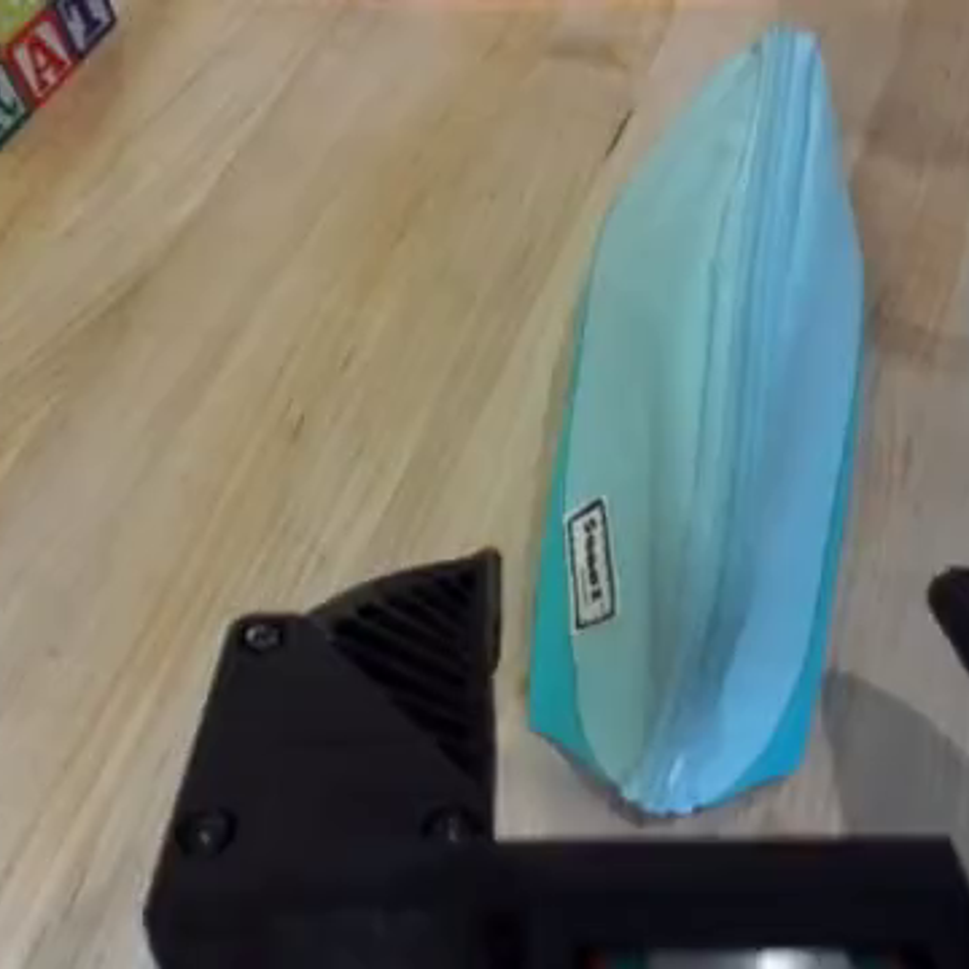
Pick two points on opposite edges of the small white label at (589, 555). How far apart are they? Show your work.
Actual size ~ 3.1 cm
Edge pixels: (585, 508), (596, 623)
Size in the image = sqrt((596 - 585)**2 + (623 - 508)**2) = 116 px
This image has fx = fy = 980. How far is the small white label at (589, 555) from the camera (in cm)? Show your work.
Distance from the camera = focal length * actual size / size in the image = 980 * 3.1 / 116 = 26.2 cm
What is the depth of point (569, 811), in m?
0.267
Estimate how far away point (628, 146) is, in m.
0.382
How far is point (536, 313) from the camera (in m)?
0.346
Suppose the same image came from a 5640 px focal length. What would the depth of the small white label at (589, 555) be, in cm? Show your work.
Distance from the camera = focal length * actual size / size in the image = 5640 * 3.1 / 116 = 150.7 cm
